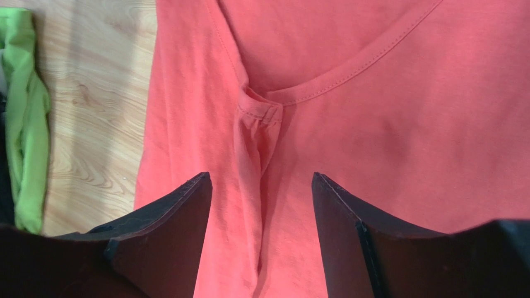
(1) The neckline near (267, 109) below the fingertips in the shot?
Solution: no
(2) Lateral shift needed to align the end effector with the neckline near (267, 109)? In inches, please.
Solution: right by 0.2
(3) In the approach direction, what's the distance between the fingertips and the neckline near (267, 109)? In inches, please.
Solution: 2.2
